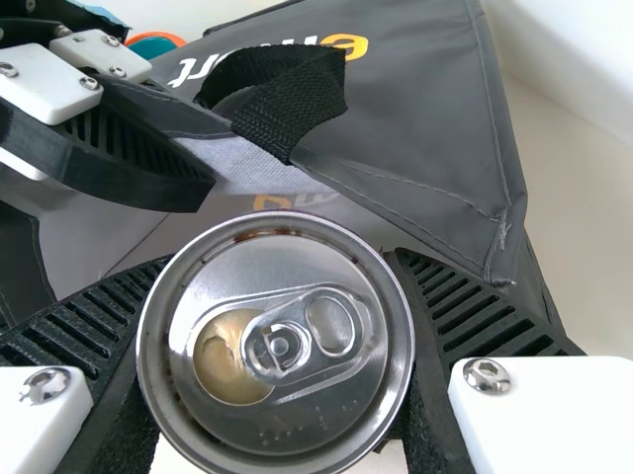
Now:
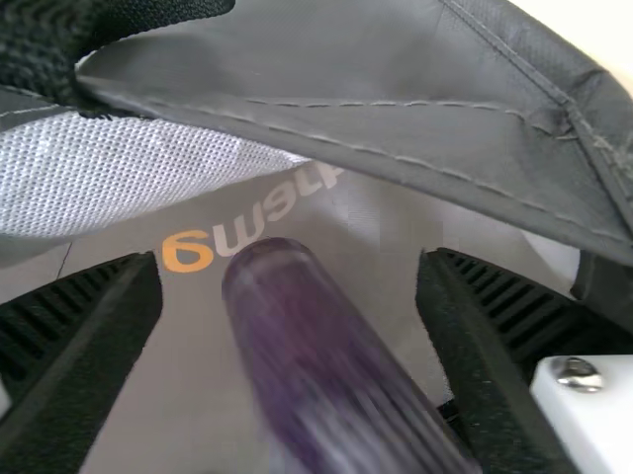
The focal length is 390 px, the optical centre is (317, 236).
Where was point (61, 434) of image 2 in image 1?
on the gripper
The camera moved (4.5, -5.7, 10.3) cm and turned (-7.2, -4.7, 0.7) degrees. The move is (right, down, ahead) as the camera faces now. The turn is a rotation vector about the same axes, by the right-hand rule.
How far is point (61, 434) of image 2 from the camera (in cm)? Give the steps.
Match in image 1: it moves with the camera, so can't triangulate
Depth by eye ≈ 6.8 cm
